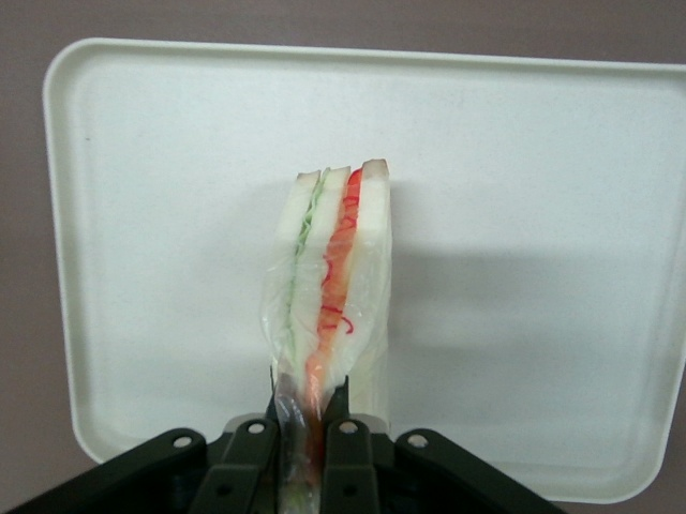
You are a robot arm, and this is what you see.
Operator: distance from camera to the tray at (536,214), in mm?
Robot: Estimated at 245 millimeters.
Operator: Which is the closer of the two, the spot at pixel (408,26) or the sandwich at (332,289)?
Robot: The sandwich at (332,289) is nearer.
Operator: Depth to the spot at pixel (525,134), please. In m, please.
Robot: Roughly 0.236 meters.
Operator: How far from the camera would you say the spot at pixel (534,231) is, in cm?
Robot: It's 24.7 centimeters away.
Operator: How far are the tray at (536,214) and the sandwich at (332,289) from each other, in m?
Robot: They're about 0.157 meters apart.
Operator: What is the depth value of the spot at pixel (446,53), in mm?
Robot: It's 231 millimeters away.
